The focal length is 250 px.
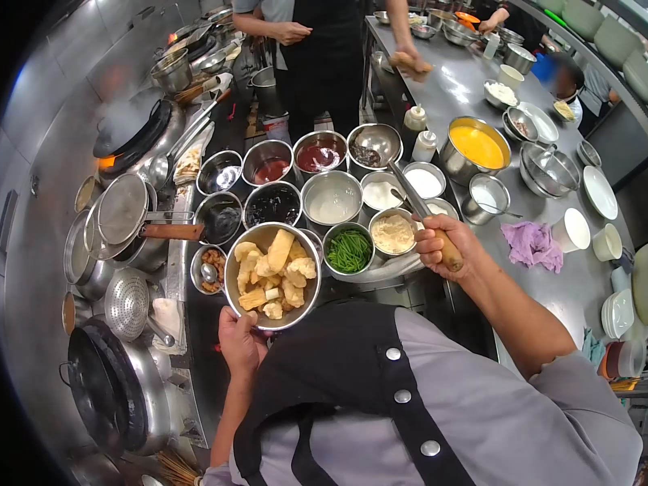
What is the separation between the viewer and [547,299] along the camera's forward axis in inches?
18.94

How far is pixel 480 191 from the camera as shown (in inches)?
21.88

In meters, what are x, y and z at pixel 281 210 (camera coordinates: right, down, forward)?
(-0.109, -0.082, 0.624)

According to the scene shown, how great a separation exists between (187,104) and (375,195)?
3.602 feet

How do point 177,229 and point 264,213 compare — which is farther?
point 264,213

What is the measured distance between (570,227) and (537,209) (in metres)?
0.142

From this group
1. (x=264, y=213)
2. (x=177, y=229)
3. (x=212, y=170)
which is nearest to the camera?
(x=177, y=229)

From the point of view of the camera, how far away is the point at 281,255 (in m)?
0.391

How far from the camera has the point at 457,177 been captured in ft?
1.959

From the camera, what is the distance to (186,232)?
459 mm

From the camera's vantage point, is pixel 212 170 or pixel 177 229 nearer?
pixel 177 229

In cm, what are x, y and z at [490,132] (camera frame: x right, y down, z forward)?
(46.1, -32.2, 54.4)

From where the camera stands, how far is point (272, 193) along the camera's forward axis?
643 mm

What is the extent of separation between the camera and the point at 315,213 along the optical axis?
0.662 m

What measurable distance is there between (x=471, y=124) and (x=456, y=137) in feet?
0.245

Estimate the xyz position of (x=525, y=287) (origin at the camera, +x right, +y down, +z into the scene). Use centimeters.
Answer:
(53.3, 12.6, 50.5)

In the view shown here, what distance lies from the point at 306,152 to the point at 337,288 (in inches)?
26.55

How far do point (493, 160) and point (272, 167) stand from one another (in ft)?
2.107

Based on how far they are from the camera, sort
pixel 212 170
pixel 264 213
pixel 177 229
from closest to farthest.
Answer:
pixel 177 229
pixel 264 213
pixel 212 170

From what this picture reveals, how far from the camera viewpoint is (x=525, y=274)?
506mm

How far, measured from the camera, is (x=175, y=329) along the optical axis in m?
0.539

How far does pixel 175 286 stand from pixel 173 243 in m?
0.135
